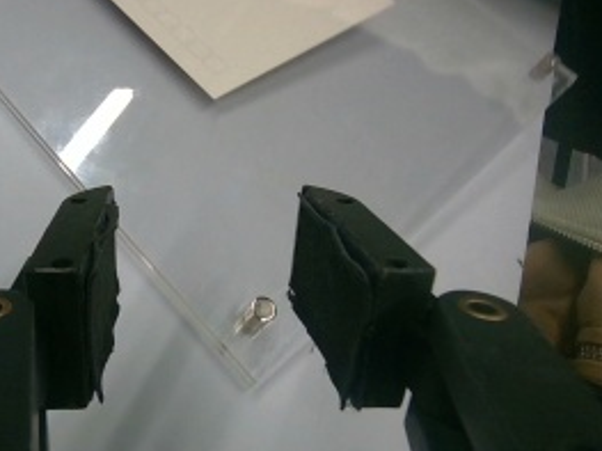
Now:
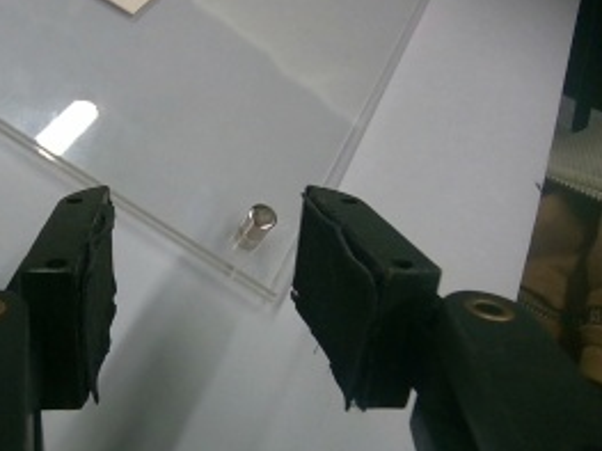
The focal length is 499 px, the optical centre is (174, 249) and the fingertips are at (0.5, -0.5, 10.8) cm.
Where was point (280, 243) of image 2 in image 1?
[276, 337]
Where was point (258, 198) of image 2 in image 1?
[262, 290]
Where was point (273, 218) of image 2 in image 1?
[273, 311]
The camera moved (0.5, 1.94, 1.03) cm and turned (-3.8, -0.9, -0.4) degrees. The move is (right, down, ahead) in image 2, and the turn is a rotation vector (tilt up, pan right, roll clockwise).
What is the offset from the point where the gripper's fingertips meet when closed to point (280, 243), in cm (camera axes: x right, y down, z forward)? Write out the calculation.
In image 1: (276, 337)
Lens distortion: small
Without the rotation = (276, 337) rotated by (3.8, 0.9, 0.4) degrees = (283, 304)
Shift in y = 304 - 243 = 61 px
Pixels from centre = 304 - 249 = 55 px
Depth = (focal length * move down - pixels from centre * move ahead) / shift = (499 * 1.94 - 55 * 1.03) / 61 = (968.06 - 56.65) / 61 = 911.41 / 61 = 14.9 cm
Right of the camera = (x - centre x) * depth / focal length = (280 - 174) * 14.9 / 499 = 3.2 cm
Down from the camera = (y - centre y) * depth / focal length = (243 - 249) * 14.9 / 499 = -0.2 cm
Offset = (right, down, depth) - fingertips = (3.2, -0.2, 14.9) - (0.5, -0.5, 10.8) = (2.7, 0.3, 4.1) cm
Between the fingers? no
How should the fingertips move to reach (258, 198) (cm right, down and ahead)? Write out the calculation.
In image 1: (262, 290)
Lens distortion: small
Without the rotation = (262, 290) rotated by (3.8, 0.9, 0.4) degrees = (270, 258)
Shift in y = 258 - 198 = 60 px
Pixels from centre = 258 - 249 = 9 px
Depth = (focal length * move down - pixels from centre * move ahead) / shift = (499 * 1.94 - 9 * 1.03) / 60 = (968.06 - 9.27) / 60 = 958.79 / 60 = 16.0 cm
Right of the camera = (x - centre x) * depth / focal length = (258 - 174) * 16.0 / 499 = 2.7 cm
Down from the camera = (y - centre y) * depth / focal length = (198 - 249) * 16.0 / 499 = -1.6 cm
Offset = (right, down, depth) - fingertips = (2.7, -1.6, 16.0) - (0.5, -0.5, 10.8) = (2.2, -1.1, 5.2) cm
Between the fingers? no
